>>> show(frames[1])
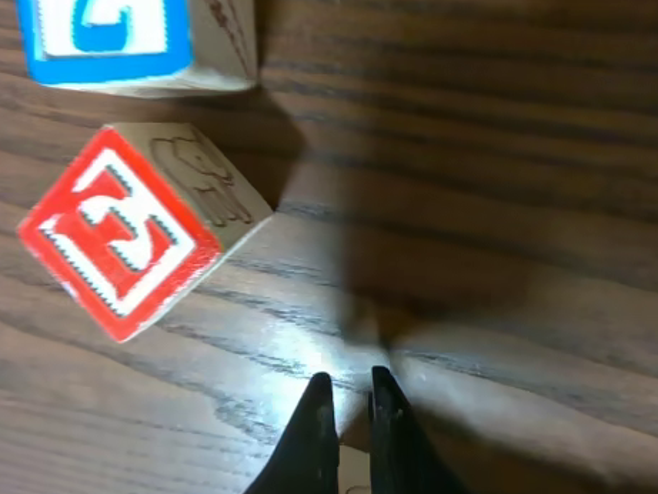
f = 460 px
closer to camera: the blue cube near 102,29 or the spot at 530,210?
blue cube near 102,29
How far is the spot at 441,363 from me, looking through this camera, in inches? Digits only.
4.2
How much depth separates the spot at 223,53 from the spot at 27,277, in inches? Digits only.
1.7
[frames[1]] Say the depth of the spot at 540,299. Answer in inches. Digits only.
3.9
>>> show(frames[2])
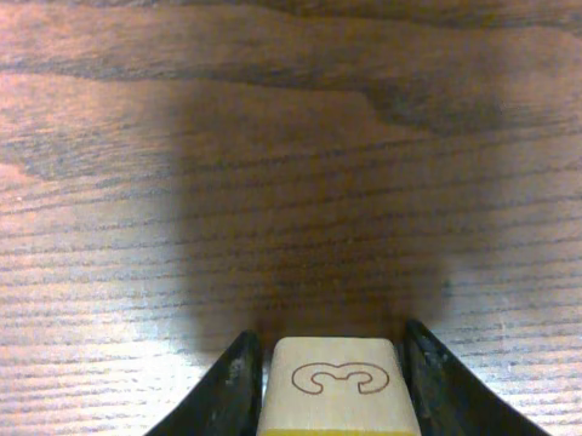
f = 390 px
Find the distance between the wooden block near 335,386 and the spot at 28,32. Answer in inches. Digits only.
3.8
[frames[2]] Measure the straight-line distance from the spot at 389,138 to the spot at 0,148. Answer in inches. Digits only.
3.5
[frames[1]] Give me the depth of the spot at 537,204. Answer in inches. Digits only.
3.7
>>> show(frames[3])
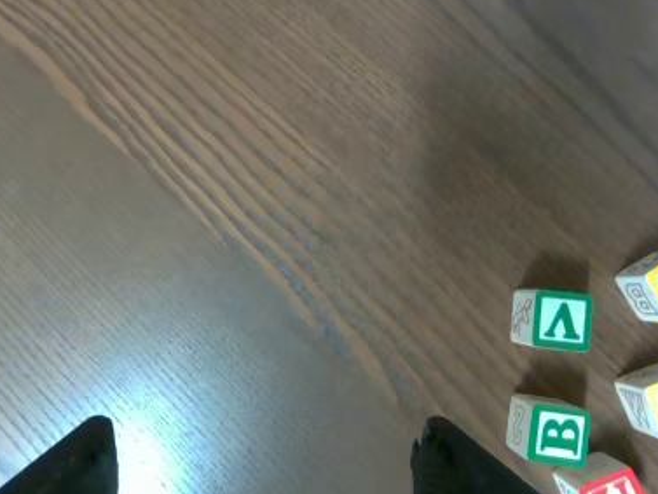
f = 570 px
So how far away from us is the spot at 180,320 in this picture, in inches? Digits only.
13.0
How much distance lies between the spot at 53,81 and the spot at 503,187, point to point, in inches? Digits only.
11.2
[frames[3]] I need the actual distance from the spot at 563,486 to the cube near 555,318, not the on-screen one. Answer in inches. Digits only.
3.8
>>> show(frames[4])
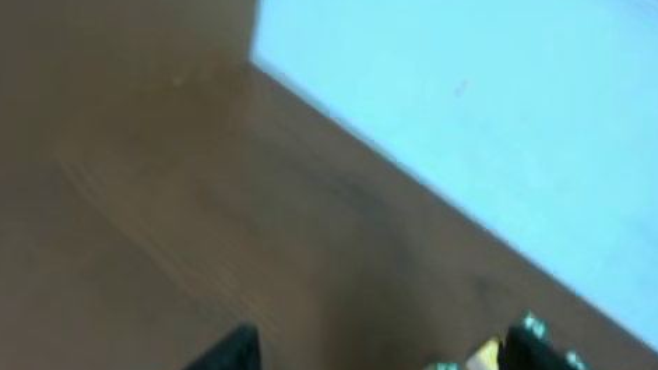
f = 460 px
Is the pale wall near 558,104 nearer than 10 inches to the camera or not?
no
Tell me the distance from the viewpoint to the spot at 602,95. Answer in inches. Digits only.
18.6
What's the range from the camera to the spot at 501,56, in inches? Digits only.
20.7
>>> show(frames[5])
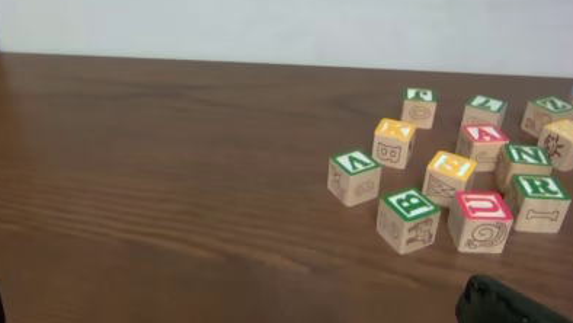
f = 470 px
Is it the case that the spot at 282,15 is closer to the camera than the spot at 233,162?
no
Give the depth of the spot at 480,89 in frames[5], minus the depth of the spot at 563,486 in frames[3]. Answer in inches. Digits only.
9.2
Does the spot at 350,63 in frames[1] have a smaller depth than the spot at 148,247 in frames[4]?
yes
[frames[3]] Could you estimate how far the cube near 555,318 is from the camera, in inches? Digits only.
12.3
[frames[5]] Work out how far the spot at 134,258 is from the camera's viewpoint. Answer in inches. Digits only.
13.0
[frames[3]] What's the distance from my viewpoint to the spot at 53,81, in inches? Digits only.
13.3
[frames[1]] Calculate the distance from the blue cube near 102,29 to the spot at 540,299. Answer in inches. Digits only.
3.8
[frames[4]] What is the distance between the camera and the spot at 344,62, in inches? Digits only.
26.7
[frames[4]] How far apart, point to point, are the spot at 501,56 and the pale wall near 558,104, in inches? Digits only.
3.5
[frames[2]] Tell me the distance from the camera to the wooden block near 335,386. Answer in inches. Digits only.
3.0
